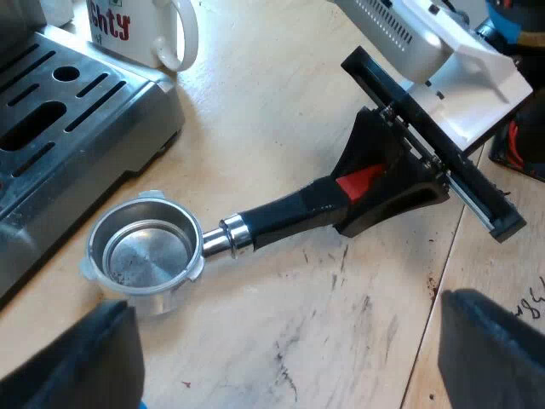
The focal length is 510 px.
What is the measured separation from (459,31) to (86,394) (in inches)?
9.80

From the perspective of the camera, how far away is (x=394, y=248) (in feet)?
1.321

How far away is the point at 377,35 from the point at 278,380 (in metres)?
0.213

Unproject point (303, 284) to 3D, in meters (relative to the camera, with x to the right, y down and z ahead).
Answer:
(0.017, 0.048, 0.369)

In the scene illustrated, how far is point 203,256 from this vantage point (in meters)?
0.301

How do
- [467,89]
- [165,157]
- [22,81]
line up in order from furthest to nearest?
[165,157] → [22,81] → [467,89]

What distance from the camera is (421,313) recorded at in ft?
1.208

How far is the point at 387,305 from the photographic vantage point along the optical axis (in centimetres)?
36.8

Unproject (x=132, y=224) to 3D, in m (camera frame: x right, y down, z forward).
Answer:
(-0.091, 0.004, 0.319)

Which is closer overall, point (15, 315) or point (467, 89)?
point (467, 89)

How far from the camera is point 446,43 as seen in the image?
0.261m

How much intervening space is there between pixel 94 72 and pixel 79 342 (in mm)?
340

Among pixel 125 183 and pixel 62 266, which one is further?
pixel 125 183

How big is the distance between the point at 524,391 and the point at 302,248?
1.002 ft

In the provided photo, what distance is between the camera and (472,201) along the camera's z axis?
0.993ft

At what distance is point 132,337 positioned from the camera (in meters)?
0.112

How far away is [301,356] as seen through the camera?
1.097 feet
